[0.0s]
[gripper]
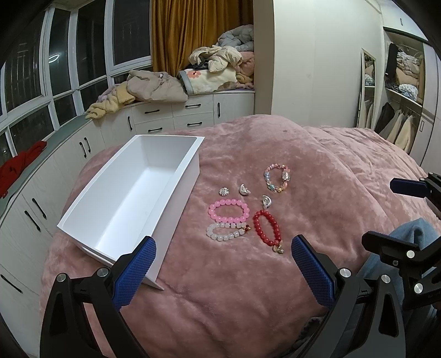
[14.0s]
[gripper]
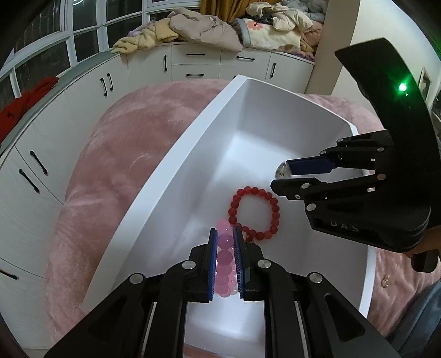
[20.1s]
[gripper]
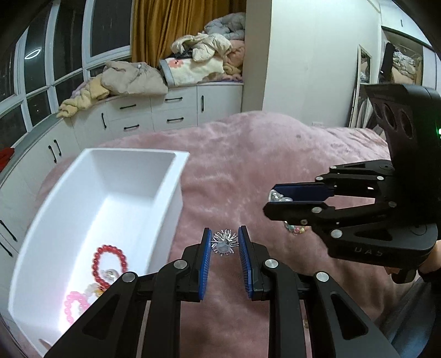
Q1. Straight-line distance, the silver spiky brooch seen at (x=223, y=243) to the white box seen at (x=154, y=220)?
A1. 6.1 cm

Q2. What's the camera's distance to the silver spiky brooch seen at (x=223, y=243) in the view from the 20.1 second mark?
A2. 13.5 cm

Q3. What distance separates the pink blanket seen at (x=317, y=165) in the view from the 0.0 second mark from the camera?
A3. 36.6 cm

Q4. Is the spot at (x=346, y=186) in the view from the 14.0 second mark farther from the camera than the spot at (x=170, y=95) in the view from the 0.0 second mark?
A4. No

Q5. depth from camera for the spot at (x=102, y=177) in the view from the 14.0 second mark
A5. 20.0 cm

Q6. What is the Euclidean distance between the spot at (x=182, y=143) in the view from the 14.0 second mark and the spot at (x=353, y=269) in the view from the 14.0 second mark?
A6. 17.2 cm

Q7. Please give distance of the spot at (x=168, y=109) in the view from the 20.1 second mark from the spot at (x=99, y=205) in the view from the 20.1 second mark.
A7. 111.5 cm

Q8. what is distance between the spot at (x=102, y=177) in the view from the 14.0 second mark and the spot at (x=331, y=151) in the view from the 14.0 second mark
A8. 28.6 cm

